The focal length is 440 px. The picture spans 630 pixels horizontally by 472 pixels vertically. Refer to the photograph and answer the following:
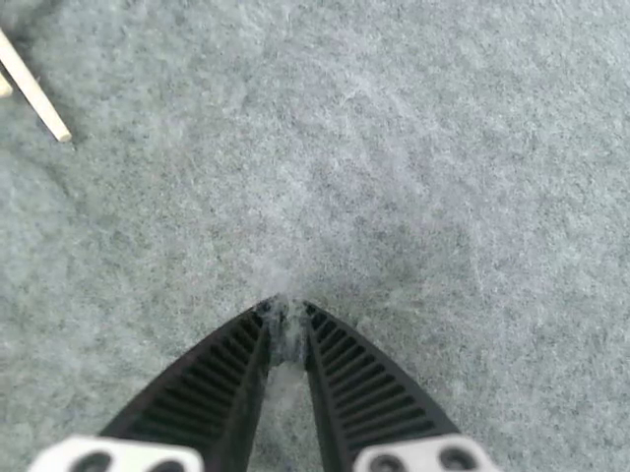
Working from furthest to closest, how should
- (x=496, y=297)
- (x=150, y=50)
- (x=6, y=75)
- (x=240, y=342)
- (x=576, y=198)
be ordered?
(x=576, y=198), (x=496, y=297), (x=150, y=50), (x=6, y=75), (x=240, y=342)

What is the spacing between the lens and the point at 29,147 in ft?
0.484

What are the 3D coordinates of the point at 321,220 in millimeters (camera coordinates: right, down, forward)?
(-1, -6, 177)

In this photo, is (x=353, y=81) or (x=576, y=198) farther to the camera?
(x=576, y=198)

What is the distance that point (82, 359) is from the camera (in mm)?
136

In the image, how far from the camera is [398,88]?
21.0 cm

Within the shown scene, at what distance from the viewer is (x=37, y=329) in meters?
0.135

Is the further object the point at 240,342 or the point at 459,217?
the point at 459,217

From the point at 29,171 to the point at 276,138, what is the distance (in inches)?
3.41

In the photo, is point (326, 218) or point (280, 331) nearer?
point (280, 331)

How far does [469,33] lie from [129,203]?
0.635ft

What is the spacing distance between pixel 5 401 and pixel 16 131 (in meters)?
0.086

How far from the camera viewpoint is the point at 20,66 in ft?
0.475

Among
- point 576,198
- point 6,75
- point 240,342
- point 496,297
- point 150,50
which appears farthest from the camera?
point 576,198

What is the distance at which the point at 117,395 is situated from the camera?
0.137 metres

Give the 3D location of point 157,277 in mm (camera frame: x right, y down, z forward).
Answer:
(-56, 14, 150)

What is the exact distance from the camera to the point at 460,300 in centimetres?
19.0

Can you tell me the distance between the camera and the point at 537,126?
237 mm

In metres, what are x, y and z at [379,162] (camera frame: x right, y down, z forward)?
(0.025, -0.033, 0.195)

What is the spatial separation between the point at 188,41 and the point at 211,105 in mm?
29

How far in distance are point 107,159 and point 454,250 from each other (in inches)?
5.62

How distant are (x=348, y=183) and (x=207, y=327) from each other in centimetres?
8.2

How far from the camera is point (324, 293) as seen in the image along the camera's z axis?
0.169m
